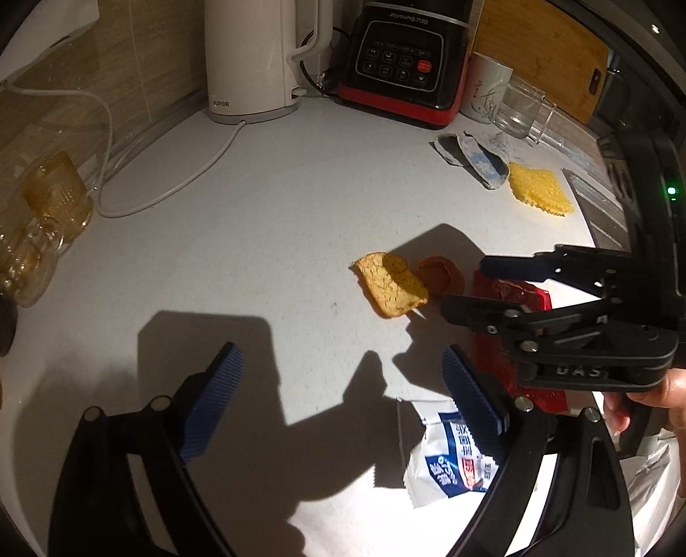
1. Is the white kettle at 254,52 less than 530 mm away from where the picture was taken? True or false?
True.
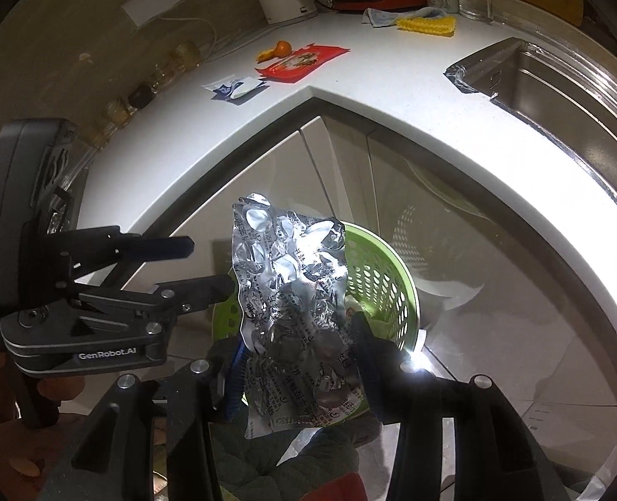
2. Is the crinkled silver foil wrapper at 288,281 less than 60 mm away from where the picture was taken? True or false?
False.
